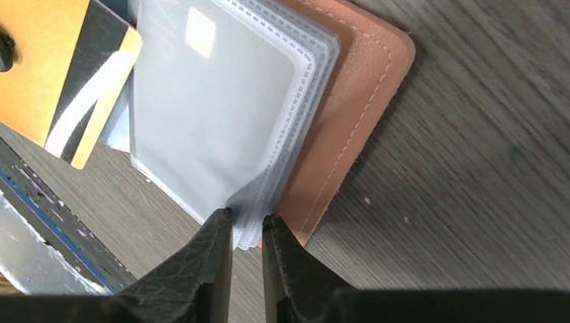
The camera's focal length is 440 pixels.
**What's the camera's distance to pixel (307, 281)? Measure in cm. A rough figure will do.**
9 cm

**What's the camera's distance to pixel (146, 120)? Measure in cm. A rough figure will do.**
14 cm

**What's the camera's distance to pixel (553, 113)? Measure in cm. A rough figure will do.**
8 cm

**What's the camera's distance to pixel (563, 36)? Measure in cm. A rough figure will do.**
8 cm

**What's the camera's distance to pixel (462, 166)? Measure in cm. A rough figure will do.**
10 cm

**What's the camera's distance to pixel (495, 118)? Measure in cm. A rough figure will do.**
9 cm

